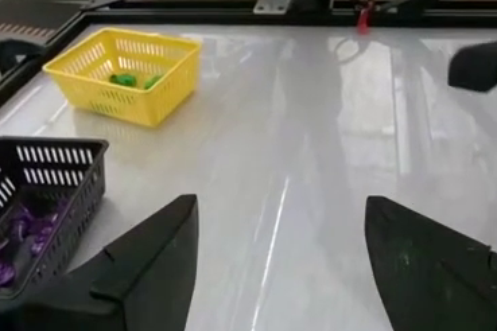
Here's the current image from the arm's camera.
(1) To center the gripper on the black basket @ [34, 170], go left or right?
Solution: left
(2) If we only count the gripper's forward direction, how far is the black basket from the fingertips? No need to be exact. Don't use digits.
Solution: two hundred seventy millimetres
